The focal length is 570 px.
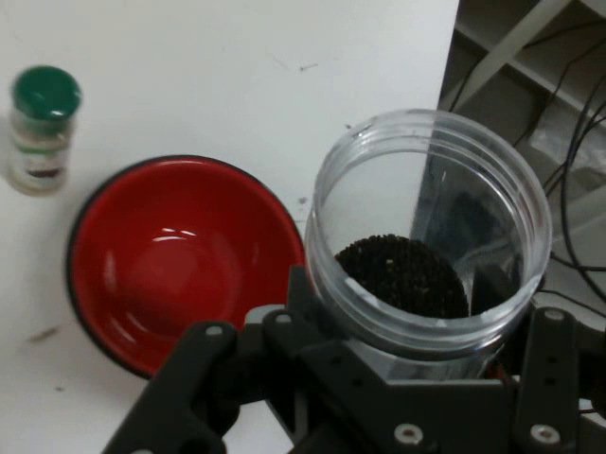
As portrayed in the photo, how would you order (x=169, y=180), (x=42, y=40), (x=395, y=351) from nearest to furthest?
(x=395, y=351) < (x=169, y=180) < (x=42, y=40)

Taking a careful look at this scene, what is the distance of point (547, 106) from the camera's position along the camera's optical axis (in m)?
1.486

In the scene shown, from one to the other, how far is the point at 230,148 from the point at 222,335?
0.357 metres

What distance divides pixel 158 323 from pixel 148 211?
0.257 ft

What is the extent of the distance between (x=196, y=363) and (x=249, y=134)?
1.258ft

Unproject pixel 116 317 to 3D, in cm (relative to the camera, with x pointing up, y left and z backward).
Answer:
(-6.0, 12.2, -37.7)

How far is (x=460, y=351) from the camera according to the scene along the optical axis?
147 mm

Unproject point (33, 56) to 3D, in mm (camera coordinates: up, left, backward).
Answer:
(129, 205, -439)

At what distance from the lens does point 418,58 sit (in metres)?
0.612

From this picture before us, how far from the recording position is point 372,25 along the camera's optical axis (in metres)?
0.605

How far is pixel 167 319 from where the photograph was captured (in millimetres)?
400

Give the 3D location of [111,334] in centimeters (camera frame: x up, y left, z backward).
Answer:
(-6.4, 11.3, -33.9)

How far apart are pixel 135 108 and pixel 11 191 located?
11.5 centimetres

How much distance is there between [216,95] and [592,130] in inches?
51.35

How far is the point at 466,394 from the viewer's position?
0.114 m

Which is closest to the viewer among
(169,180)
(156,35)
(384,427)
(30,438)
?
(384,427)

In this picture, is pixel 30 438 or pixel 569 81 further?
pixel 569 81

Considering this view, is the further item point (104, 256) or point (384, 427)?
point (104, 256)

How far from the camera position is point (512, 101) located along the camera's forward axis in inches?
59.06

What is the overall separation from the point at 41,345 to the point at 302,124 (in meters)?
0.281

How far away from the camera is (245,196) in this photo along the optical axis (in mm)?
408

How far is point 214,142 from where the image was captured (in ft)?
1.560

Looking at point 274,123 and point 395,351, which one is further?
point 274,123
